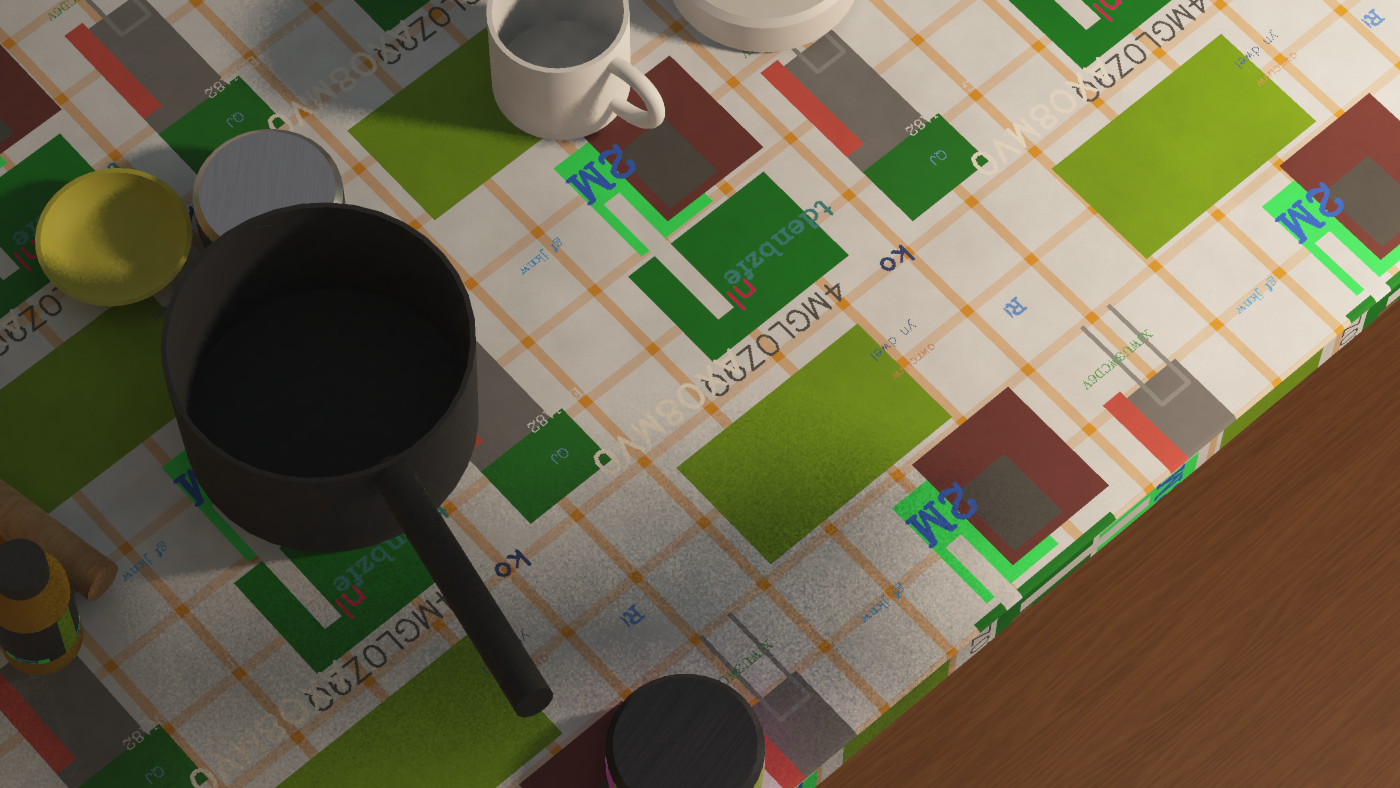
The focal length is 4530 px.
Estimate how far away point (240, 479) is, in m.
2.425
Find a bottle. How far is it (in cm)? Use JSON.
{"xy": [36, 610], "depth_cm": 239.3}
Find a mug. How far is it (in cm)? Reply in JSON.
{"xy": [566, 67], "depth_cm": 262.2}
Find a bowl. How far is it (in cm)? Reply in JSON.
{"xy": [113, 237], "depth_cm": 257.2}
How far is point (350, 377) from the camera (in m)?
2.533
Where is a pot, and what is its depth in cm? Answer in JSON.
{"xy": [338, 398], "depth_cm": 252.7}
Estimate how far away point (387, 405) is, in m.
2.525
